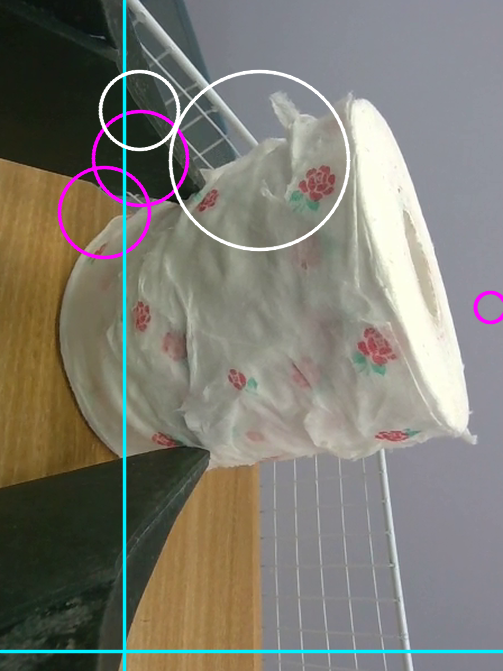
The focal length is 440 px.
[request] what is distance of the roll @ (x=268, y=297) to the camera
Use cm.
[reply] 10.1 cm
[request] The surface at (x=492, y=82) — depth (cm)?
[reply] 39.7 cm
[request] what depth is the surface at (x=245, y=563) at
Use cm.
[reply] 20.3 cm
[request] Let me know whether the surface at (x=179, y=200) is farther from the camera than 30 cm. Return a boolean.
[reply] false
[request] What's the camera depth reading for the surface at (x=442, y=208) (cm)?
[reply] 39.2 cm
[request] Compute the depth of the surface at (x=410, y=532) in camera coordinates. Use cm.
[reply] 35.2 cm
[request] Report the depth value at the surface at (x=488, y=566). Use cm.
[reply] 32.1 cm
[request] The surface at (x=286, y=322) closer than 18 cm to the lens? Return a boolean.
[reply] true
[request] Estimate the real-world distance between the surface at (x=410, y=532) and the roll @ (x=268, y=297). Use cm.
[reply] 32.6 cm
